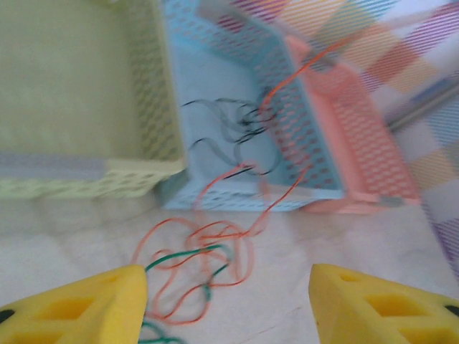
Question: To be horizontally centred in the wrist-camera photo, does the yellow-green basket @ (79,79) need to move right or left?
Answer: right

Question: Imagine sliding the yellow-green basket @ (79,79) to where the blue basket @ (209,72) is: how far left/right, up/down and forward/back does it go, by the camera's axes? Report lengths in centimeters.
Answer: right: 13.1 centimeters; up: 5.5 centimeters; forward: 13.3 centimeters

